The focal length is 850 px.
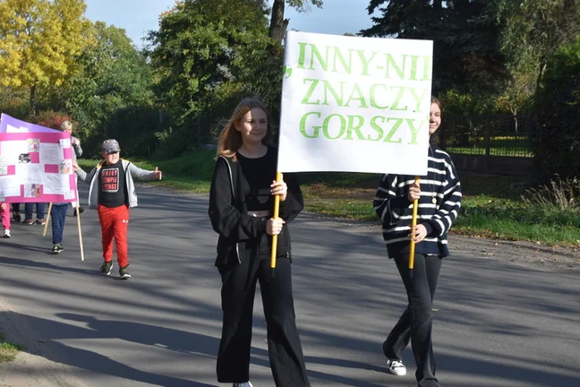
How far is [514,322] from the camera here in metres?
7.59

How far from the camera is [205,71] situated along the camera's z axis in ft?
134

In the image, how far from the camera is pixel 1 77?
45.8 metres

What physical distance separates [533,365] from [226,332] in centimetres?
237

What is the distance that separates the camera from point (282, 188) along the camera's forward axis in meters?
5.05

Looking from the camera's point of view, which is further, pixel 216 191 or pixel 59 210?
pixel 59 210

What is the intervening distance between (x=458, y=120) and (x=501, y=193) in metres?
4.36

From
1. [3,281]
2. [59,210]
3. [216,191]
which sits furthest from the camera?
[59,210]

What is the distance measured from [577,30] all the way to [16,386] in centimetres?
2276

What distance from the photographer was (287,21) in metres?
33.4

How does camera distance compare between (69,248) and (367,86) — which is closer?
(367,86)

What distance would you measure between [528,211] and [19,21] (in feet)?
123

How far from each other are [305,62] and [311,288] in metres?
4.46

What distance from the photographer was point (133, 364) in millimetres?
6431

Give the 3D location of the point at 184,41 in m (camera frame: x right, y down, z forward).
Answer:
(-5.03, -7.25, 40.27)

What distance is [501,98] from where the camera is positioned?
41.8 metres

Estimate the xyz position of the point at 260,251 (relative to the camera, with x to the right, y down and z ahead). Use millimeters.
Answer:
(-179, 355, 5210)

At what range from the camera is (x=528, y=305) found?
27.5 ft

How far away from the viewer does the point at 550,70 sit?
1833cm

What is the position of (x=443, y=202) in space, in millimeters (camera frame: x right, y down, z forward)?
(1028, 57, 5673)

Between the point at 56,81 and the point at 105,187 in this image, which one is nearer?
the point at 105,187

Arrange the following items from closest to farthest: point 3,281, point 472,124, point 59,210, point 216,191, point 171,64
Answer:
point 216,191 → point 3,281 → point 59,210 → point 472,124 → point 171,64

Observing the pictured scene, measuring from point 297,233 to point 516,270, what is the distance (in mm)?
4687
